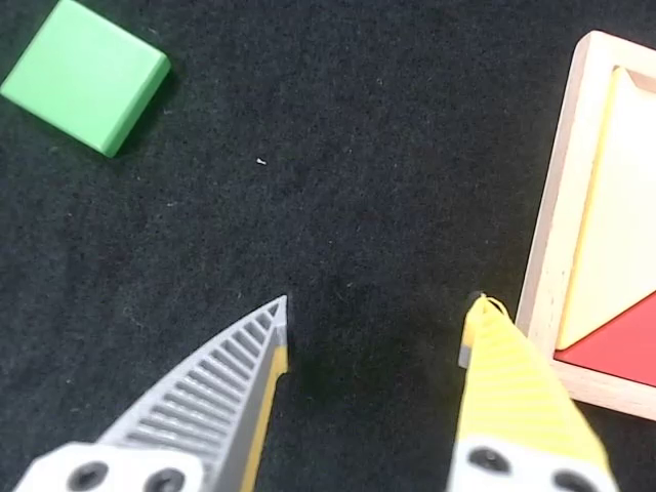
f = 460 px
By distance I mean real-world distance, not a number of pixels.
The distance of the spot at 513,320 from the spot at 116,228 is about 13.0 cm.
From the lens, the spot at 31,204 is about 14.3 cm away.
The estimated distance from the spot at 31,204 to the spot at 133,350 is 5.4 cm.
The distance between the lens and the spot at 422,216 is 15.3 cm.
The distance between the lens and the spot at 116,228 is 14.4 cm.
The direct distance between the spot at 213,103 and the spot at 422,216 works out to 7.8 cm.
